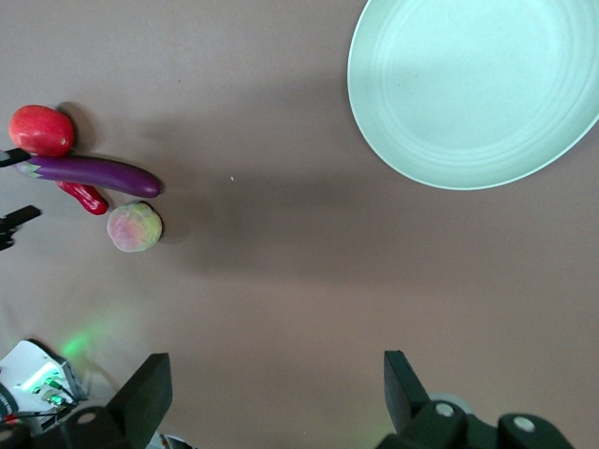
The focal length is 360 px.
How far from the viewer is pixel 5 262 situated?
0.835 meters

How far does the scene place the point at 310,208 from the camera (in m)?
0.472

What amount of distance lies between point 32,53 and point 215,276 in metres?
0.427

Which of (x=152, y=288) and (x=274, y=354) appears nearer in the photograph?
(x=274, y=354)

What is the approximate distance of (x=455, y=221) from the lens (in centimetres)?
40.9

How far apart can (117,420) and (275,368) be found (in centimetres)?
56.9

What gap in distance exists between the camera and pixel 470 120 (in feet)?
1.161

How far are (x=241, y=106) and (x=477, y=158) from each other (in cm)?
27.6

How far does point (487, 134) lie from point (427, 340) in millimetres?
287

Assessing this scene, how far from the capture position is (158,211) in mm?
576

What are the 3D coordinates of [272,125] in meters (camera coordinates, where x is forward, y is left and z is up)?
(0.439, 0.035, 0.122)

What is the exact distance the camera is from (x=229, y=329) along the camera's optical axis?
64.3 centimetres

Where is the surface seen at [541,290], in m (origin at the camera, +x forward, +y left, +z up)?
(0.407, -0.272, -0.073)

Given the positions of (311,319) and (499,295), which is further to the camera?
(311,319)

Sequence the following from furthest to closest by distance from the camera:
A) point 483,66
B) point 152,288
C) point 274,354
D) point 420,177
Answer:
point 152,288
point 274,354
point 420,177
point 483,66

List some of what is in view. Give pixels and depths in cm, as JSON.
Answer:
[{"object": "green plate", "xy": [477, 89], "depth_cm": 34.1}]

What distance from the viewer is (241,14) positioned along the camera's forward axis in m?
0.394

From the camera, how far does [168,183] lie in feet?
1.782
